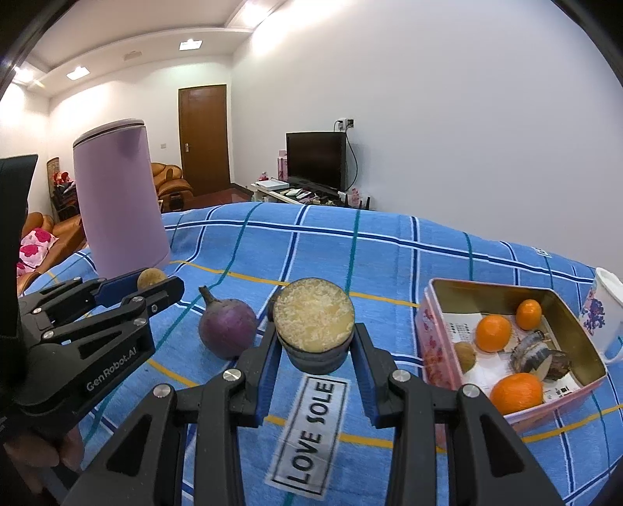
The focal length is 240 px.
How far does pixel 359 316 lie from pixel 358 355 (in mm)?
142

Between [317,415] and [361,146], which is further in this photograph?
[361,146]

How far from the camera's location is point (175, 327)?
0.681ft

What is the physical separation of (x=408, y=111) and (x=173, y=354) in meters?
1.57

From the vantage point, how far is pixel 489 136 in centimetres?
81.1

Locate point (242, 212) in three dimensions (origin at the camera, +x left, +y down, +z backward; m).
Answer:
(0.108, -0.085, -0.347)

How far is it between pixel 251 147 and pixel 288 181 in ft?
4.88

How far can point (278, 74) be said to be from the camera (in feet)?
6.68

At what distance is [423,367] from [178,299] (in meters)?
0.20

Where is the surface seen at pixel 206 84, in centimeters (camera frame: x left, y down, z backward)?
(190.7, -325.7, -297.6)

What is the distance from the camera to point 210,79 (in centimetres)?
296.8

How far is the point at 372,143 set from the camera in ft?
4.79

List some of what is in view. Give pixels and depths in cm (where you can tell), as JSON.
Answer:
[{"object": "whole purple fruit", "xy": [227, 327], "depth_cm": 16.7}, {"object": "halved dark fruit", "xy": [313, 323], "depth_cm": 10.1}, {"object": "pink tin", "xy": [436, 331], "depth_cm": 16.7}, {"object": "white mug", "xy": [605, 311]}]

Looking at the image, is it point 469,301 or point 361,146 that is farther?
point 361,146

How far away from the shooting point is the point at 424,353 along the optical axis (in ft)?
0.61

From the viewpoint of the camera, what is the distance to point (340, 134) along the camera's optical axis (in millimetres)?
1486

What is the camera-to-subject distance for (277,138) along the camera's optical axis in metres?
2.46

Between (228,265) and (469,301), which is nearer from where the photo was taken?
(469,301)
